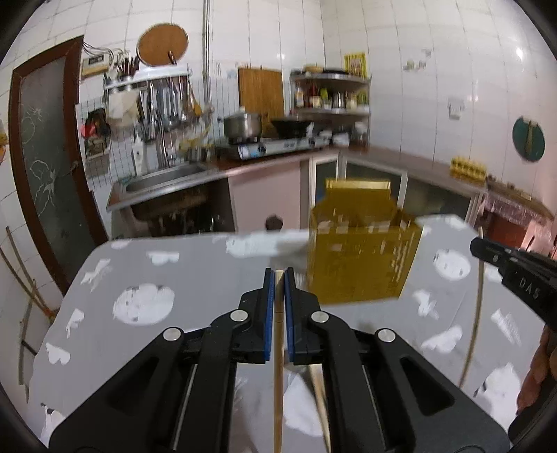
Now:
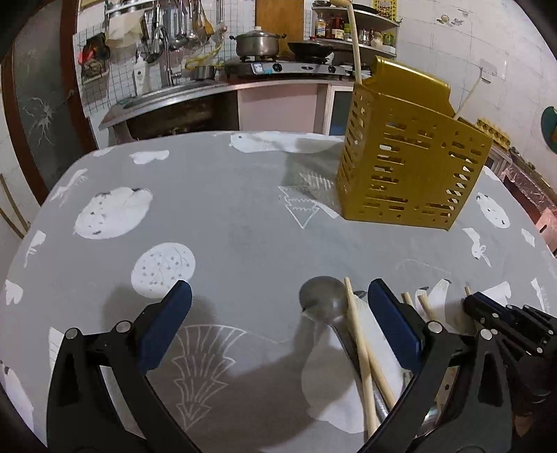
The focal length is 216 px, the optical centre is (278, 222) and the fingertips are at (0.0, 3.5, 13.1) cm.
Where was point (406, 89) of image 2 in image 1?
[351, 201]
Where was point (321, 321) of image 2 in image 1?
[293, 372]
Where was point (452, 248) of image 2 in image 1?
[399, 312]
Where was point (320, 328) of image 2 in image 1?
[292, 376]
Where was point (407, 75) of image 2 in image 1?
[350, 191]
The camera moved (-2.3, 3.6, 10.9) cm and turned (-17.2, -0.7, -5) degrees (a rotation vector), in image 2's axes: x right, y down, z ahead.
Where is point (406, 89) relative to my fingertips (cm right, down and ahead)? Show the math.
Same point in image 1: (351, 201)
Lens distortion: too large to triangulate
Depth ≈ 17.3 cm
Right of the camera ≈ 14.1 cm
Down from the camera ≈ -14.6 cm
From the fingertips = (right, down, depth) − fingertips = (14.1, -14.6, 17.3) − (0.0, 3.5, 13.1) = (14.1, -18.1, 4.2) cm
Between the fingers? no
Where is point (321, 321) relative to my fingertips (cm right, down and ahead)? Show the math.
Same point in image 1: (293, 372)
Lens distortion: too large to triangulate
Depth ≈ 14.0 cm
Right of the camera ≈ 3.1 cm
Down from the camera ≈ 7.1 cm
From the fingertips = (right, down, depth) − fingertips = (3.1, 7.1, 14.0) − (0.0, 3.5, 13.1) = (3.1, 3.6, 0.9) cm
Between the fingers? no
